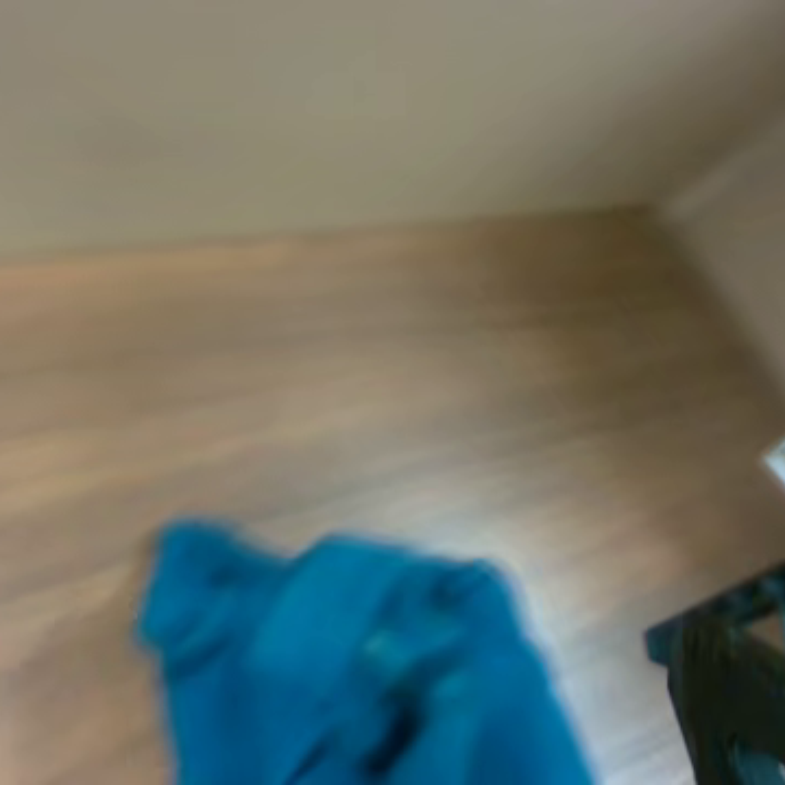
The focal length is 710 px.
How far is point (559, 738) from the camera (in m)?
0.45
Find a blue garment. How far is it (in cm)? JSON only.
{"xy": [356, 674], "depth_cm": 40.1}
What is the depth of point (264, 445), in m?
0.51
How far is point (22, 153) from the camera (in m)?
0.41
